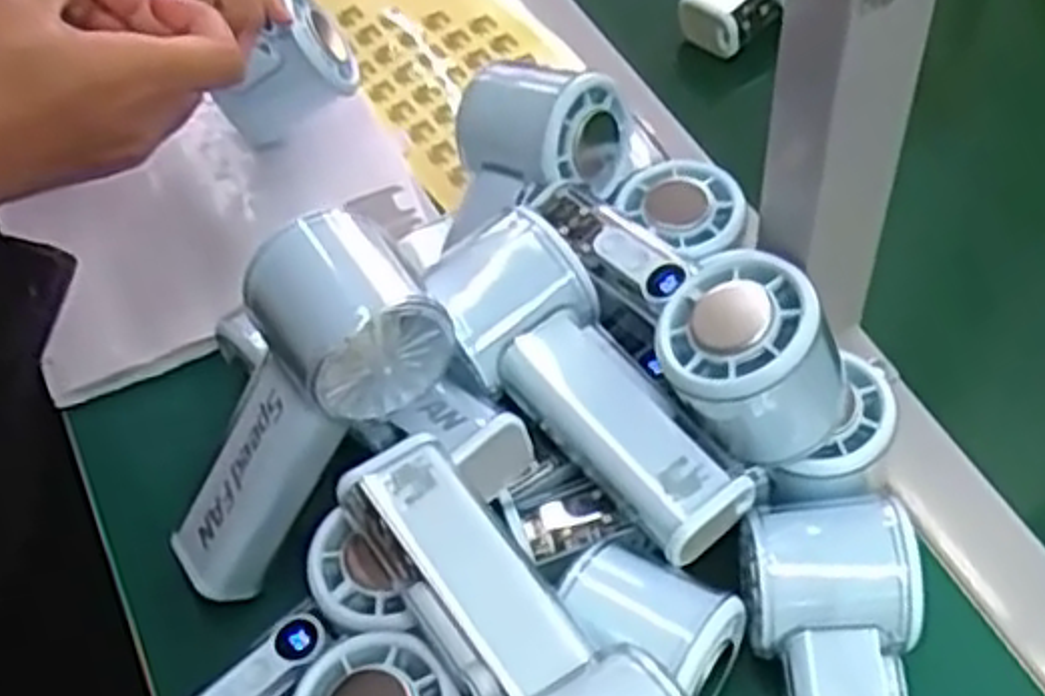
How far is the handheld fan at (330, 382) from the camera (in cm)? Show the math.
Edge pixels: (411, 268), (172, 550)
True size ≈ 13.6 cm
Size in the image = sqrt((411 - 172)^2 + (550 - 268)^2) = 370 px
Focal length ≈ 1190 px
Distance from the camera = focal length * true size / size in the image = 1190 * 13.6 / 370 = 43.7 cm
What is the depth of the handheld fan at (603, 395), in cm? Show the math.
Edge pixels: (462, 241), (707, 550)
True size ≈ 14.7 cm
Size in the image = sqrt((707 - 462)^2 + (550 - 241)^2) = 394 px
Distance from the camera = focal length * true size / size in the image = 1190 * 14.7 / 394 = 44.4 cm
